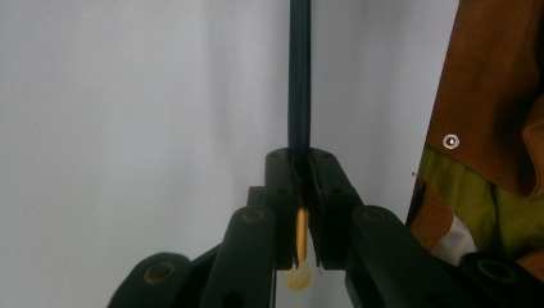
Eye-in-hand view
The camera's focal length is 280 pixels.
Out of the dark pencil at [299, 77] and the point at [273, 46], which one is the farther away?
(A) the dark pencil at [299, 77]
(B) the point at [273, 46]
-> B
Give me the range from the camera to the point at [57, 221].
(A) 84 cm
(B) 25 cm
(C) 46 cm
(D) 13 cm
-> D
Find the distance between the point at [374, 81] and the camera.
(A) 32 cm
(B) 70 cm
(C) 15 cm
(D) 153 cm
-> C
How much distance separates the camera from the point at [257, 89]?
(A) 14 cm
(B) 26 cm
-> A
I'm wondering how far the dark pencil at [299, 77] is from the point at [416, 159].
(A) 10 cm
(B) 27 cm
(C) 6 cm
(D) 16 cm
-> A
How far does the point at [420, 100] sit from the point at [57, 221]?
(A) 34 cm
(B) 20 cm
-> B
